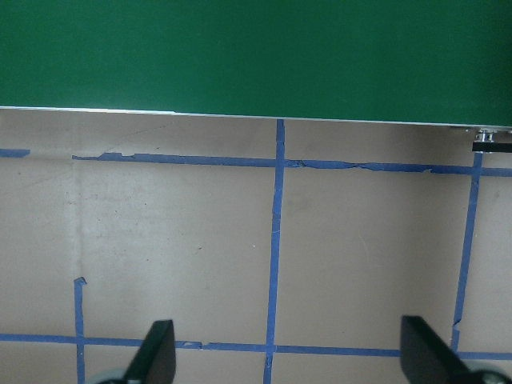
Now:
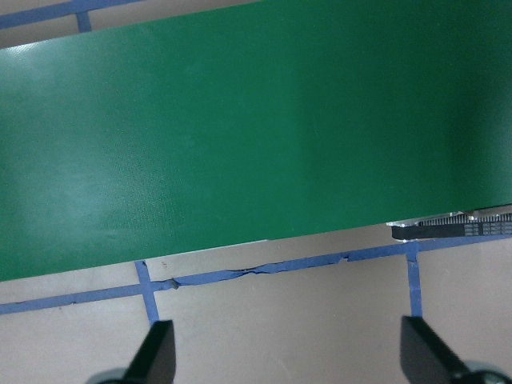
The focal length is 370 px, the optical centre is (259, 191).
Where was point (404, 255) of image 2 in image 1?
[470, 176]
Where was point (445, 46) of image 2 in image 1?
out of view
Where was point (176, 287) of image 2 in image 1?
[301, 167]
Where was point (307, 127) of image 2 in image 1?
[447, 50]
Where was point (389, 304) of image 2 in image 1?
[452, 211]
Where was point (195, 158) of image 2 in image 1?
[370, 55]
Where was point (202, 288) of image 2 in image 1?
[320, 171]
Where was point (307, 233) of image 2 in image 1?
[431, 121]
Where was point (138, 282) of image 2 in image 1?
[274, 157]
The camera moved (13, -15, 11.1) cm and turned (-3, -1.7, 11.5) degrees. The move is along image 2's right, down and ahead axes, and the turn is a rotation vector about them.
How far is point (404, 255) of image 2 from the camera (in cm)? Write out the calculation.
Same point in image 1: (470, 176)
Lens distortion: small
Corrected for the turn = (470, 176) rotated by (3, 1.7, -11.5) degrees = (477, 112)
Disparity in y = 112 - 255 = -143 px
Pixels from centre = 112 - 191 = -79 px
Depth = (focal length * move down - pixels from centre * move ahead) / disparity = (370 * (-15) - (-79) * 11.1) / (-143) = (-5550 - (-876.9)) / (-143) = -4673.1 / (-143) = 32.7 cm
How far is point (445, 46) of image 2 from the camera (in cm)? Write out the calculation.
Same point in image 1: out of view, so can't triangulate
Depth ≈ 22.9 cm
